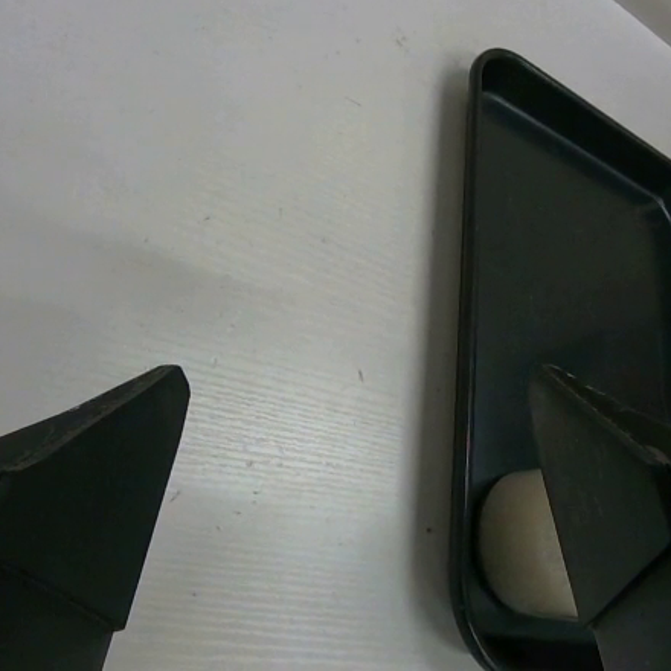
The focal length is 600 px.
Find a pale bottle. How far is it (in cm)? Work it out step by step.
Position in the image: (522, 542)
Endpoints: (501, 479), (536, 614)
Size in the image = √((536 - 501)² + (614 - 479)²) = 139 px
True size ≈ 5.8 cm
Distance from the camera = focal length · true size / size in the image = 600 · 5.8 / 139 = 25.0 cm
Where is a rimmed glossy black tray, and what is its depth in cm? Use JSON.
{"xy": [583, 244], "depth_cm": 38.9}
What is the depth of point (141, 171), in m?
0.24
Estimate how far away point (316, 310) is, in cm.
26.1
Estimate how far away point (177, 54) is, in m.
0.26
